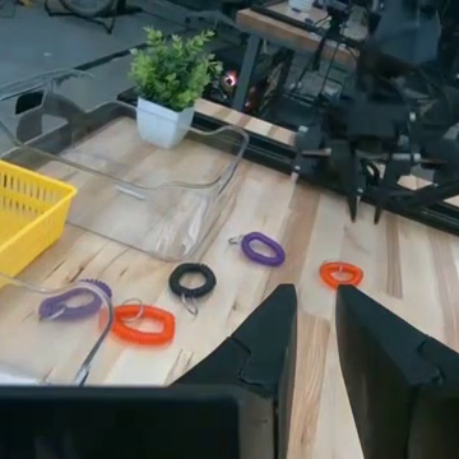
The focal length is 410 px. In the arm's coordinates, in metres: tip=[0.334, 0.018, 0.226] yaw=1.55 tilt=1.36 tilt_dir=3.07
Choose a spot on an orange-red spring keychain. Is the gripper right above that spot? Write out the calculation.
Orange-red spring keychain: pixel (333, 268)
Spot straight below the gripper: below the image
Offset right in the image ≈ 0.114 m
Offset up in the image ≈ 0.344 m
Image right, in the arm's axes = (cos(yaw), sin(yaw)) = (cos(1.55), sin(1.55)) = (0.021, 1.000)
Image up, in the arm's axes = (-sin(yaw), cos(yaw)) = (-1.000, 0.021)
Move = offset right × image right + offset up × image up = 0.114 × (0.021, 1.000) + 0.344 × (-1.000, 0.021) = (-0.342, 0.121) m
Goal = tip + move = (0.334, 0.018) + (-0.342, 0.121) = (-0.008, 0.139) m
Distance to move = √((-0.342)² + 0.121²) = 0.363 m
Lined up (within 0.02 m)? 0.363 ≥ 0.02, so no
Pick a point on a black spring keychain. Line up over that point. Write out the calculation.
Black spring keychain: pixel (189, 268)
Spot straight below the gripper: below the image
Offset right in the image ≈ -0.061 m
Offset up in the image ≈ 0.279 m
Image right, in the arm's axes = (cos(yaw), sin(yaw)) = (cos(1.55), sin(1.55)) = (0.021, 1.000)
Image up, in the arm's axes = (-sin(yaw), cos(yaw)) = (-1.000, 0.021)
Move = offset right × image right + offset up × image up = -0.061 × (0.021, 1.000) + 0.279 × (-1.000, 0.021) = (-0.280, -0.055) m
Goal = tip + move = (0.334, 0.018) + (-0.280, -0.055) = (0.054, -0.037) m
Distance to move = √((-0.280)² + (-0.055)²) = 0.285 m
Lined up already (within 0.02 m)? 0.285 ≥ 0.02, so no
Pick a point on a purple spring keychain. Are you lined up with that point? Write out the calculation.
Purple spring keychain: pixel (254, 236)
Spot straight below the gripper: below the image
Offset right in the image ≈ 0.006 m
Offset up in the image ≈ 0.361 m
Image right, in the arm's axes = (cos(yaw), sin(yaw)) = (cos(1.55), sin(1.55)) = (0.021, 1.000)
Image up, in the arm's axes = (-sin(yaw), cos(yaw)) = (-1.000, 0.021)
Move = offset right × image right + offset up × image up = 0.006 × (0.021, 1.000) + 0.361 × (-1.000, 0.021) = (-0.361, 0.014) m
Goal = tip + move = (0.334, 0.018) + (-0.361, 0.014) = (-0.027, 0.032) m
Distance to move = √((-0.361)² + 0.014²) = 0.361 m
Lined up (within 0.02 m)? 0.361 ≥ 0.02, so no
